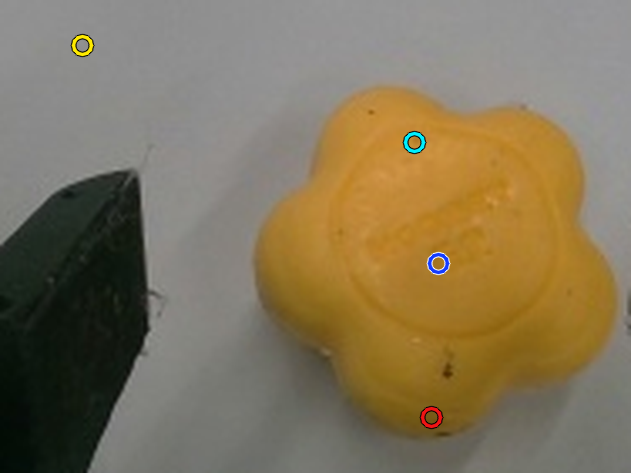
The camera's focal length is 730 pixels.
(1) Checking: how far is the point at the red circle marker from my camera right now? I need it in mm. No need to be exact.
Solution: 119 mm.
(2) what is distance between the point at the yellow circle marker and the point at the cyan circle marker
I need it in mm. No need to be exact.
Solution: 92 mm.
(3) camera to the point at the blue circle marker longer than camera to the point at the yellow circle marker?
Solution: No.
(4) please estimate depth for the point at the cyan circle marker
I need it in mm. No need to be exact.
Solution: 128 mm.
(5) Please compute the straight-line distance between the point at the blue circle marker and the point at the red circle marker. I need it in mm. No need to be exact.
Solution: 25 mm.
